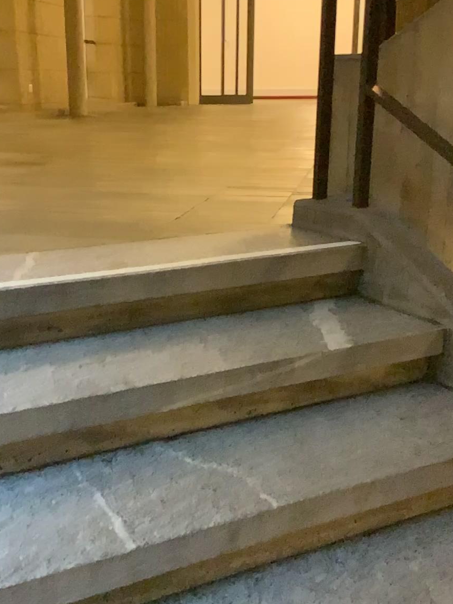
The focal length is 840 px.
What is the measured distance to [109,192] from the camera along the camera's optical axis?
321cm

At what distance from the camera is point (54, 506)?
151 cm

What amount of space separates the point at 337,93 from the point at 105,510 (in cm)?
167

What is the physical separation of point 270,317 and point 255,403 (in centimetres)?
33

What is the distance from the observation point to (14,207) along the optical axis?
2.87m

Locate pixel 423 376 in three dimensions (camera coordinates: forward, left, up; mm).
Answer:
(2158, -507, -192)

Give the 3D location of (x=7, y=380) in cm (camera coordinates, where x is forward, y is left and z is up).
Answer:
(169, 45, -16)

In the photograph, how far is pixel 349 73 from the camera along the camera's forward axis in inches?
103

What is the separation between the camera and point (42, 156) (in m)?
4.16

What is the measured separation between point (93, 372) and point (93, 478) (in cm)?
24

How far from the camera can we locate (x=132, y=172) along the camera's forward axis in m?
3.70

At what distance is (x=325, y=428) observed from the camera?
1.87 m

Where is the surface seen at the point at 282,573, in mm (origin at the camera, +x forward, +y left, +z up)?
(1573, -106, -515)

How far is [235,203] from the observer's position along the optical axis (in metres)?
2.98

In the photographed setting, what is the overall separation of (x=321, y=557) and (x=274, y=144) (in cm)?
308

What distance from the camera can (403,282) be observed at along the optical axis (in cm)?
221
